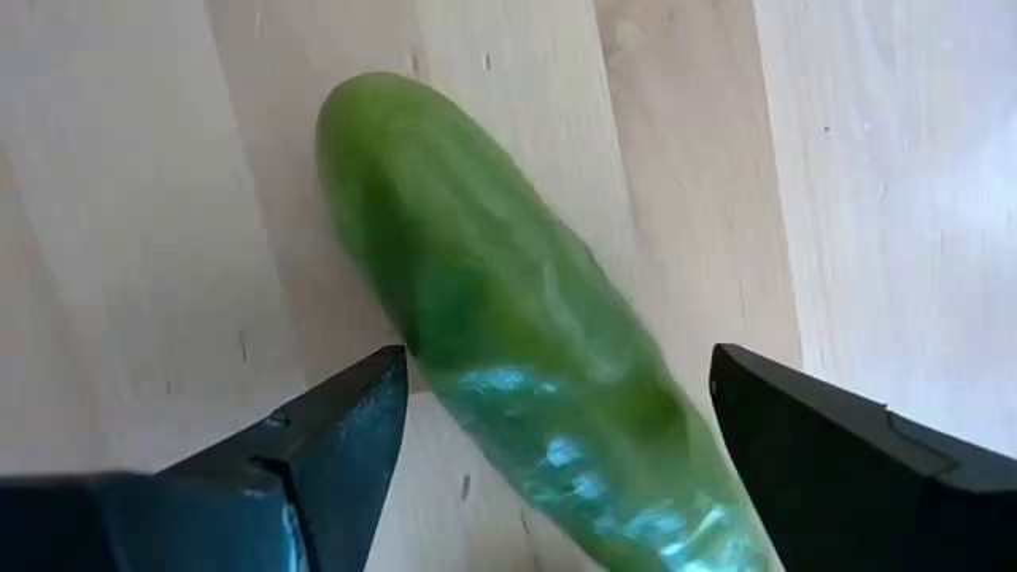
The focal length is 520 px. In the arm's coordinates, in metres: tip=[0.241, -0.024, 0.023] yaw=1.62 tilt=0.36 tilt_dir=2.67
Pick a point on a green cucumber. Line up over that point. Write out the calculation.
Green cucumber: at (531, 343)
Spot straight below the gripper: (555, 372)
Error right in the image ≈ -0.006 m
Error up in the image ≈ 0.006 m
Image right, in the arm's axes = (cos(yaw), sin(yaw)) = (cos(1.62), sin(1.62)) = (-0.049, 0.999)
Image up, in the arm's axes = (-sin(yaw), cos(yaw)) = (-0.999, -0.049)
Move = error right · image right + error up · image up = -0.006 · (-0.049, 0.999) + 0.006 · (-0.999, -0.049) = (-0.006, -0.006) m
New position = tip + move = (0.241, -0.024) + (-0.006, -0.006) = (0.235, -0.030) m
Length of the move = √((-0.006)² + (-0.006)²) = 0.008 m
Lined up before the move (within 0.02 m)? 0.008 < 0.02, so yes
